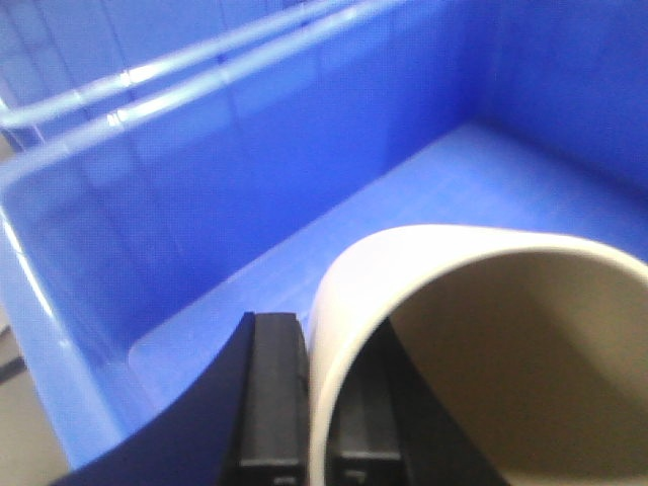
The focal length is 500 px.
Pixel (413, 234) or pixel (598, 22): which one is farther away from the camera?
Pixel (598, 22).
Pixel (571, 369) or pixel (342, 248): which one is farther away from the camera?
Pixel (342, 248).
Pixel (375, 274) or pixel (429, 307): which one is farther away from the camera?
Pixel (429, 307).
What is the direct line distance between pixel (598, 22) and pixel (429, 307)? No need to be exact. Spell it out.
Three hundred twenty-three millimetres.
what's the real distance pixel (413, 234) to pixel (342, 248)
No need to be exact. Spell it out.
Two hundred seventy-two millimetres.
need distance pixel (571, 369) to pixel (494, 293)
No need to be exact. Spell it out.
Twenty-seven millimetres.
Where along the depth axis is pixel (494, 293), counting from the camera? No need to be exact. Spell it out.
One hundred thirty-nine millimetres.
